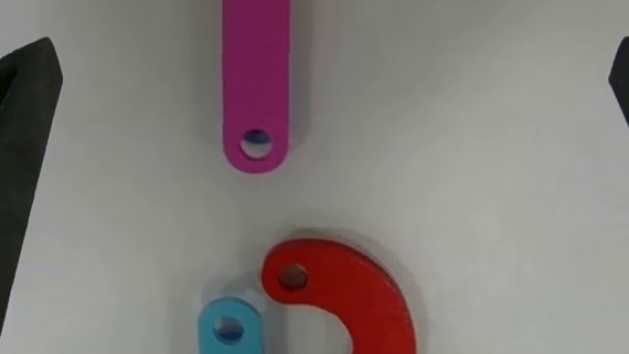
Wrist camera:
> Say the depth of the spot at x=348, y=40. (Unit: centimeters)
~21.6cm.
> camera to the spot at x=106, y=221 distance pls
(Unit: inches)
~9.2in.
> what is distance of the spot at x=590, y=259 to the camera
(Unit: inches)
~9.2in.
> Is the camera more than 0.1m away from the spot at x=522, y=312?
Yes.
